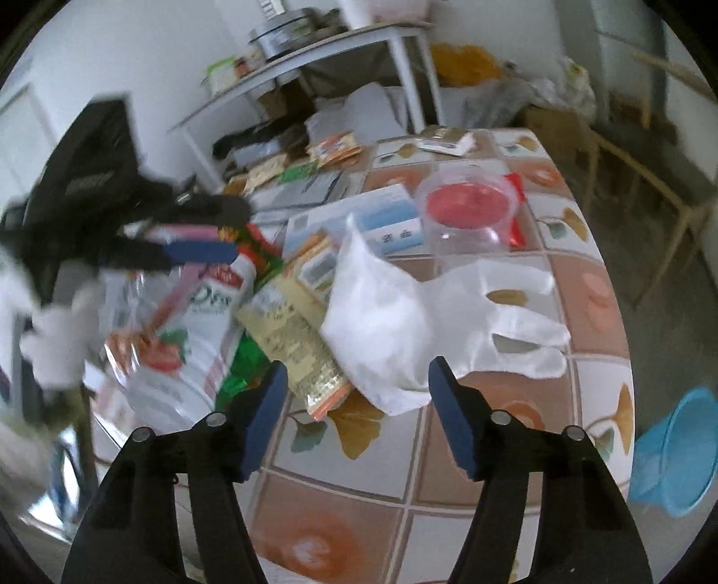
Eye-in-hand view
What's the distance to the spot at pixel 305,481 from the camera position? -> I'd say 14.7 cm.
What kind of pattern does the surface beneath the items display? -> A tile pattern with leaf motifs
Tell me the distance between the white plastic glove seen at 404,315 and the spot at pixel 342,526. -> Best guess: 14.0 cm.
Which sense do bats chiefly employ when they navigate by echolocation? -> Bats chiefly employ their sense of hearing when they navigate by echolocation.
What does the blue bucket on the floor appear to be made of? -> Plastic
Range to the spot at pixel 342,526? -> 12.2 cm, roughly.
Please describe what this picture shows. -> A robotic gripper is positioned above a cluttered table that holds a white glove, snack packets, a bottle and a clear container with red contents.
